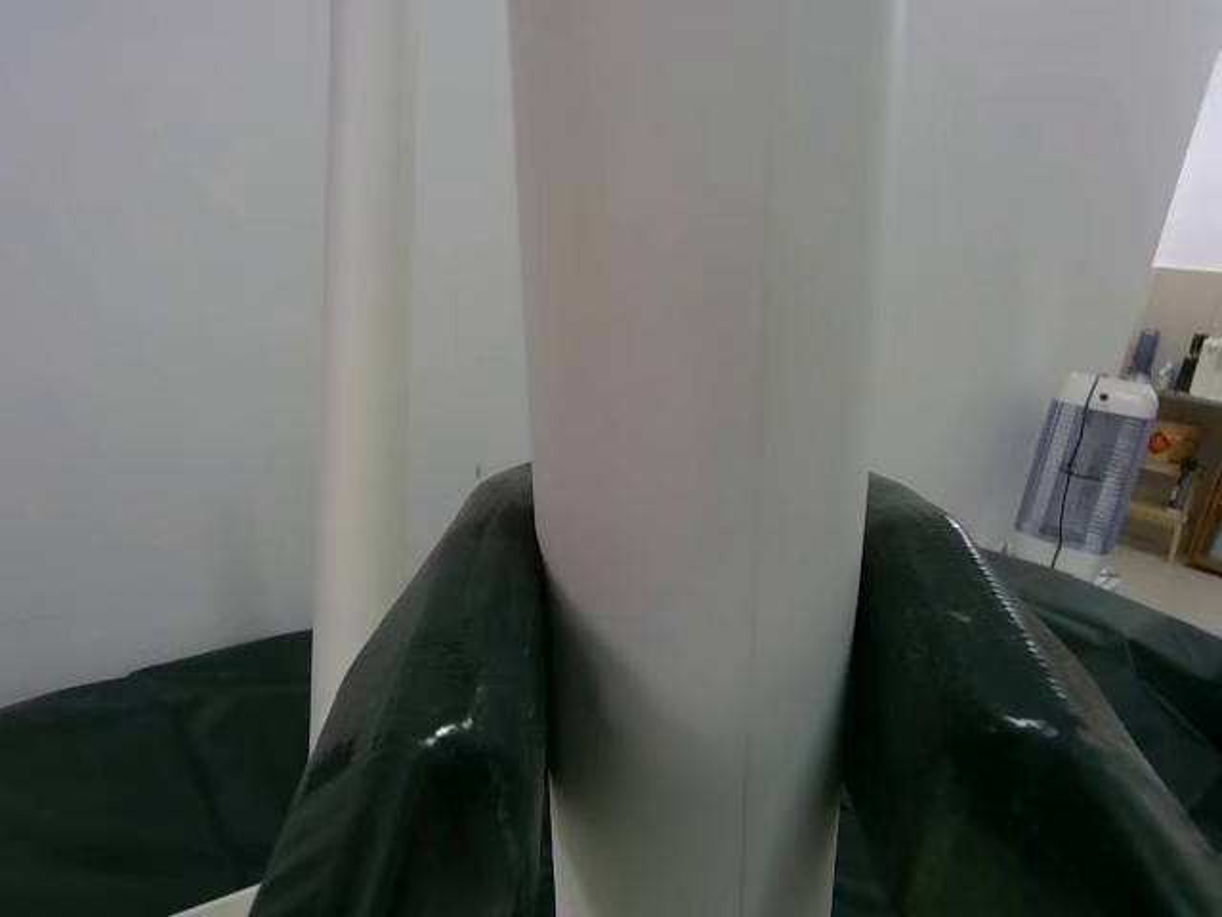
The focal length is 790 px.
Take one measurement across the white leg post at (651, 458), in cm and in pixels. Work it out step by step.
Actual size ≈ 2.9 cm
Opposite edges: (535, 458), (863, 458)
Size in the image = 863 − 535 = 328 px
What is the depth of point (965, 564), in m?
0.065
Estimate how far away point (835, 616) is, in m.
0.067
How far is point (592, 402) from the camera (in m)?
0.065
